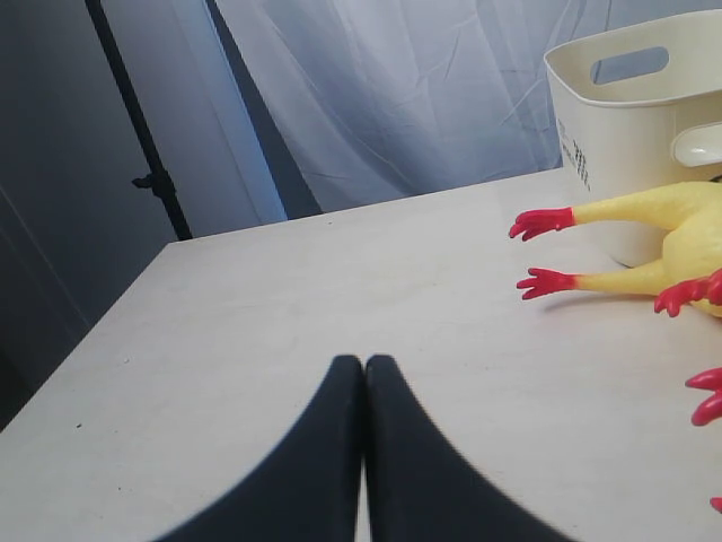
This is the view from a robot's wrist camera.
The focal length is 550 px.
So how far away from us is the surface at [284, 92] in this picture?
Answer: 0.90 meters
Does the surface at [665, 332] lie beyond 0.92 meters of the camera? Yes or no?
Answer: no
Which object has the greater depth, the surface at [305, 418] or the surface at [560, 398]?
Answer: the surface at [560, 398]
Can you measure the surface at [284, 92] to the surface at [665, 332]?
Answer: 0.68 meters
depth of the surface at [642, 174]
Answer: 0.40 meters
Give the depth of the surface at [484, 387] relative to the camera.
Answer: 0.39 meters
